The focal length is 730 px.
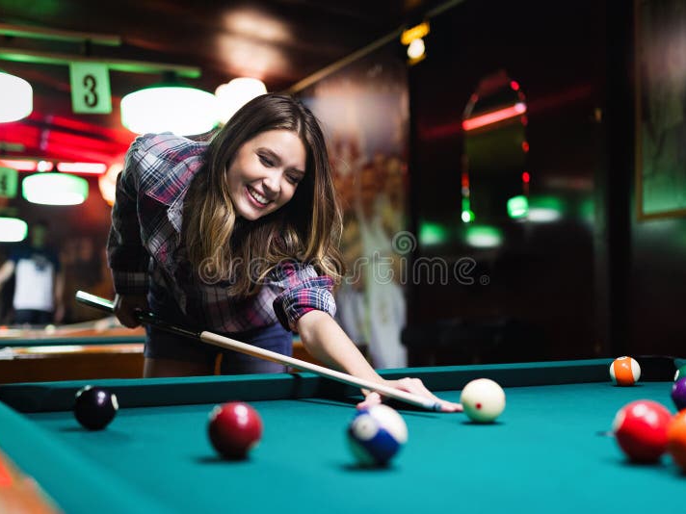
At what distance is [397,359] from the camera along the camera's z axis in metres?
5.69

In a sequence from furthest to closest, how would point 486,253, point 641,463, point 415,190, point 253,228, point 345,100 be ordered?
point 345,100, point 415,190, point 486,253, point 253,228, point 641,463

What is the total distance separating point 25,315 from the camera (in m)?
7.18

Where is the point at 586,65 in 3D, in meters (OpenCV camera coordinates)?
(1.30, -1.02, 3.89)

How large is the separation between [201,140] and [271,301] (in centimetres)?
65

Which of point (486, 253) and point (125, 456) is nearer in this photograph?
point (125, 456)

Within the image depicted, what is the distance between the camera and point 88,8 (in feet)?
16.4

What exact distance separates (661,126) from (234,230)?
221cm

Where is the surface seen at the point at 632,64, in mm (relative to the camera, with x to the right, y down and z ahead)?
(1438, -955, 3621)

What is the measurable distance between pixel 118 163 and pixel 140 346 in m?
6.89

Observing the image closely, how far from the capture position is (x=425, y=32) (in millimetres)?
5210

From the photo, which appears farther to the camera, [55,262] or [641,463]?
[55,262]

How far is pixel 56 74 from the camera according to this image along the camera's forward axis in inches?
267

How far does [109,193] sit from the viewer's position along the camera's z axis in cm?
699

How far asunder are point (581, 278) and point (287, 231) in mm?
2164

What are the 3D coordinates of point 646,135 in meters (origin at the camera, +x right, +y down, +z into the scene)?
(1.45, -0.58, 3.48)

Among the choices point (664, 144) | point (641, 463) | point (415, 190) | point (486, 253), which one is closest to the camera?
point (641, 463)

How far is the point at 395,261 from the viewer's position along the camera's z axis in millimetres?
5667

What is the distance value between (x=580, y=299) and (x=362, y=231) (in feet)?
8.74

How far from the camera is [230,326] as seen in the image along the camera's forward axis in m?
2.33

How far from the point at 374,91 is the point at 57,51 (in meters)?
2.62

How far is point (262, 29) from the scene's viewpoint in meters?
5.50

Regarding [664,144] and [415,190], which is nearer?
[664,144]
